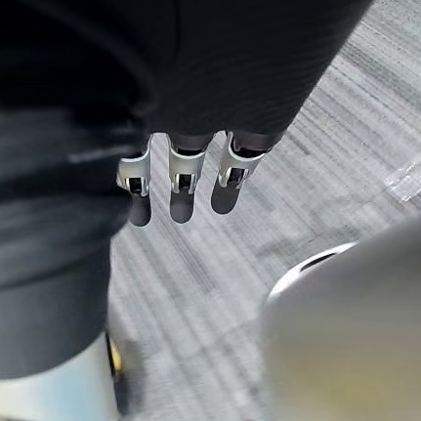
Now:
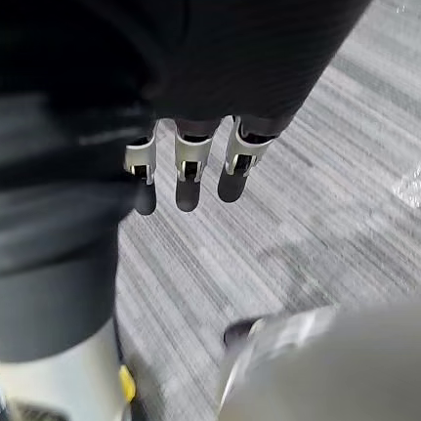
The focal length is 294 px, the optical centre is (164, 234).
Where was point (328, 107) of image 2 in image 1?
[330, 95]
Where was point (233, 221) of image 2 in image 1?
hidden
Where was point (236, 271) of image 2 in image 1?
[226, 254]
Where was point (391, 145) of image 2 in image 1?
[389, 136]
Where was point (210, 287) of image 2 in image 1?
[199, 269]
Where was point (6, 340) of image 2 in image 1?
on the gripper
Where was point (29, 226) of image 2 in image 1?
on the gripper
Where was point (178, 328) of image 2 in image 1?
[165, 307]
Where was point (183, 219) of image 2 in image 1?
hidden
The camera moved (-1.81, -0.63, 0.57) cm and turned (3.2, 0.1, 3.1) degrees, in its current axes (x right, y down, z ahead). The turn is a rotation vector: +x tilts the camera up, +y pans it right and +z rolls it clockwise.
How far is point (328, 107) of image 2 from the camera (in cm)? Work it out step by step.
In image 1: (330, 95)
Lens distortion: small
Without the rotation = (330, 95) rotated by (-3.2, -0.1, -3.1) degrees = (318, 106)
Shift in x = 318 - 328 = -10 px
Pixels from centre = 318 - 164 = 154 px
Depth = (focal length * move right - pixels from centre * move ahead) / shift = (294 * (-1.81) - 154 * 0.57) / (-10) = (-532.14 - 87.78) / (-10) = -619.92 / (-10) = 62.0 cm
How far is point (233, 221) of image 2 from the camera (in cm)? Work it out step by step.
In image 1: hidden, so can't triangulate
Depth by eye ≈ 63.2 cm
